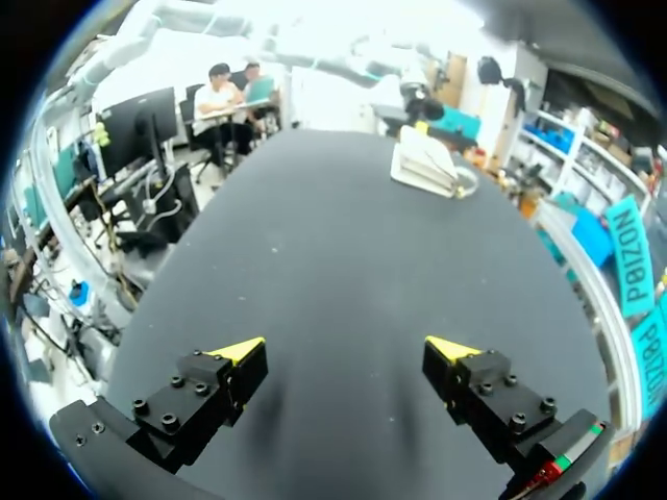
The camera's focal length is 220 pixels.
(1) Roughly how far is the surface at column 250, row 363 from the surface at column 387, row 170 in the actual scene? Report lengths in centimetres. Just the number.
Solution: 46.9
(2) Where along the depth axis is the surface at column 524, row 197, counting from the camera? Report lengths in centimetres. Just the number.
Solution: 155.4
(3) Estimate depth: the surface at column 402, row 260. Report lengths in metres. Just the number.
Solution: 0.262
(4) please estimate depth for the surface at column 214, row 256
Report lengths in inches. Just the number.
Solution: 9.3
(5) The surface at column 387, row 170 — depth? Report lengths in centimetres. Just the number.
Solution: 46.2
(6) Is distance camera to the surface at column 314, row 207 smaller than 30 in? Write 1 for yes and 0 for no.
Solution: 1
